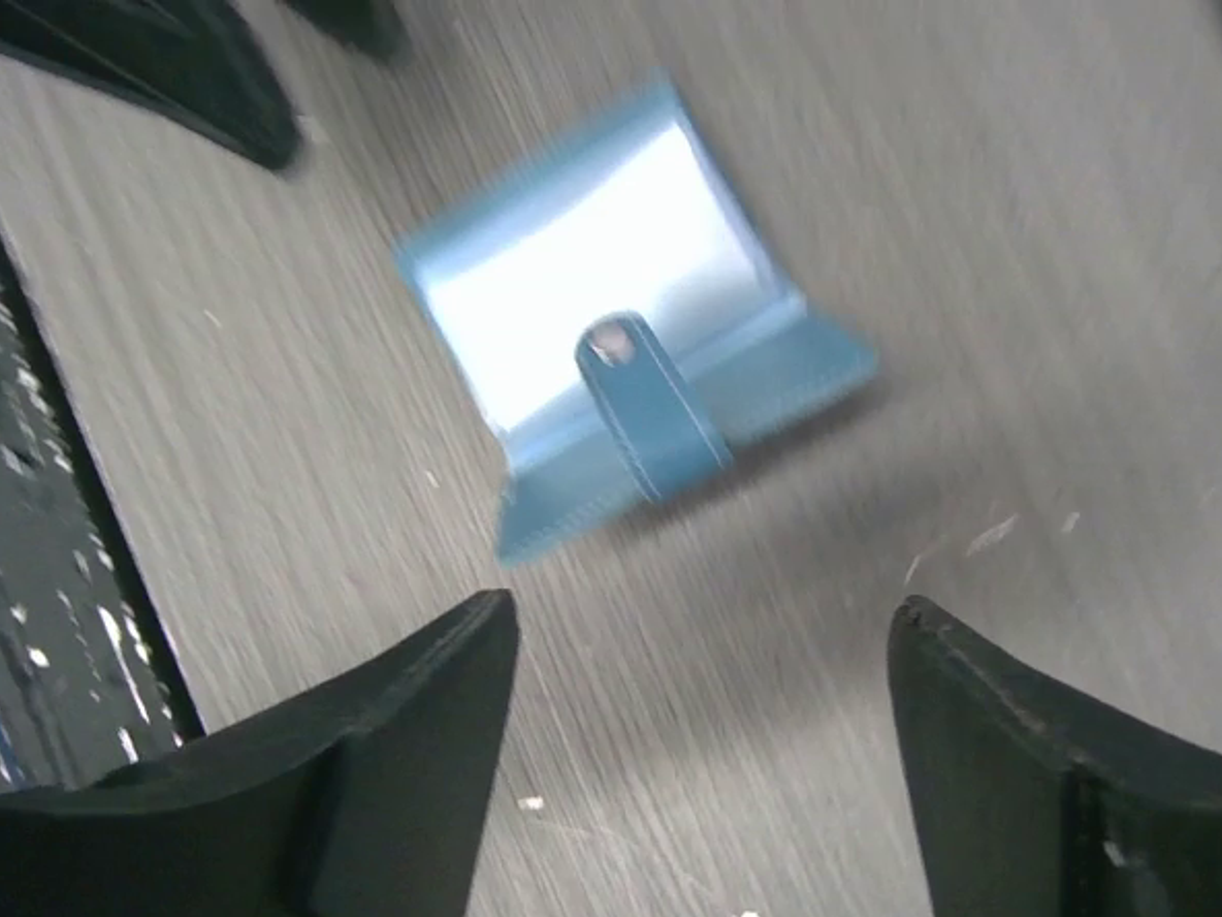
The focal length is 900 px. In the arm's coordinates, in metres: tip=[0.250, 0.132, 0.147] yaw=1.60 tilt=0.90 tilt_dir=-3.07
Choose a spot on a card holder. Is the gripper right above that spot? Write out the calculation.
Card holder: pixel (649, 352)
Where the gripper would land: (724, 575)
Gap right in the image ≈ -0.015 m
Gap up in the image ≈ 0.056 m
Image right, in the arm's axes = (cos(yaw), sin(yaw)) = (cos(1.60), sin(1.60)) = (-0.029, 1.000)
Image up, in the arm's axes = (-sin(yaw), cos(yaw)) = (-1.000, -0.029)
Move = gap right * image right + gap up * image up = -0.015 * (-0.029, 1.000) + 0.056 * (-1.000, -0.029) = (-0.056, -0.017) m
Goal = tip + move = (0.250, 0.132) + (-0.056, -0.017) = (0.194, 0.115) m
Length of the move = sqrt((-0.056)^2 + (-0.017)^2) = 0.059 m
Lined up (within 0.02 m)? 0.059 >= 0.02, so no
